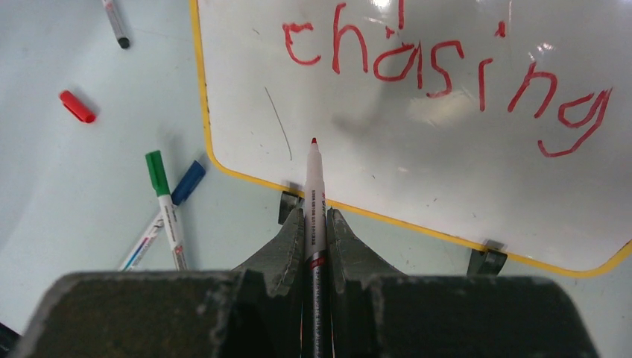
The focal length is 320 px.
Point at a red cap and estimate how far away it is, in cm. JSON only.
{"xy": [77, 106], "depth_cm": 31.4}
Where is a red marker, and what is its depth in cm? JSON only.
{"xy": [314, 186], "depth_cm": 14.8}
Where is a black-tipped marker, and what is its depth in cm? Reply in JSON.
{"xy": [115, 22], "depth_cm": 33.2}
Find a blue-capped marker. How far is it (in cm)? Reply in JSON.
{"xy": [186, 181], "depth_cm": 28.0}
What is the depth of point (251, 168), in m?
0.25
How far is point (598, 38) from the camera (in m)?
0.14
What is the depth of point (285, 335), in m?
0.06
